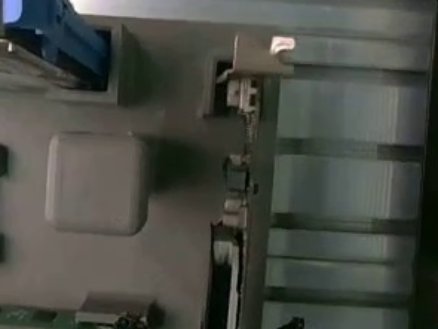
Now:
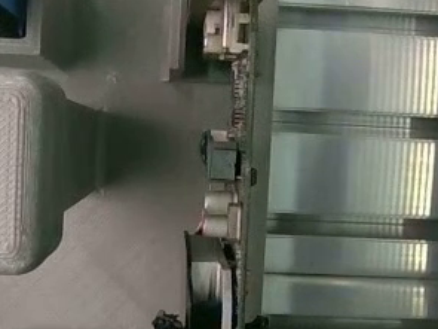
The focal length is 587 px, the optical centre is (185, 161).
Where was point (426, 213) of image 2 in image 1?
[386, 215]
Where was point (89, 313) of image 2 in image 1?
[141, 280]
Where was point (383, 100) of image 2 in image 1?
[356, 131]
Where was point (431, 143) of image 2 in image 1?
[390, 163]
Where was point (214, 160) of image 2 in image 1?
[232, 176]
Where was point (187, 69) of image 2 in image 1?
[213, 110]
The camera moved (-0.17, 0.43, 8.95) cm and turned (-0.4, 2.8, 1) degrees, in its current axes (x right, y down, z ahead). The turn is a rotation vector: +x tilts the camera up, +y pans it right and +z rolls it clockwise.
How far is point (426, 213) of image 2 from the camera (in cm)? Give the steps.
In image 1: (386, 215)
Lens distortion: small
Corrected for the turn = (386, 215) rotated by (0.4, -2.8, -1) degrees = (355, 207)
Shift in x = 355 - 426 = -71 px
Pixels from centre = 355 - 185 = 170 px
Depth = (focal length * move right - pixels from centre * move ahead) / shift = (587 * (-0.17) - 170 * 8.95) / (-71) = (-99.79 - 1521.5) / (-71) = -1621.29 / (-71) = 22.8 cm
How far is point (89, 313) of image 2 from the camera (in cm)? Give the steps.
In image 1: (141, 280)
Lens distortion: small
Corrected for the turn = (141, 280) rotated by (0.4, -2.8, -1) degrees = (114, 277)
Shift in y = 277 - 313 = -36 px
Pixels from centre = 277 - 161 = 116 px
Depth = (focal length * move down - pixels from centre * move ahead) / shift = (587 * 0.43 - 116 * 8.95) / (-36) = (252.41 - 1038.2) / (-36) = -785.79 / (-36) = 21.8 cm
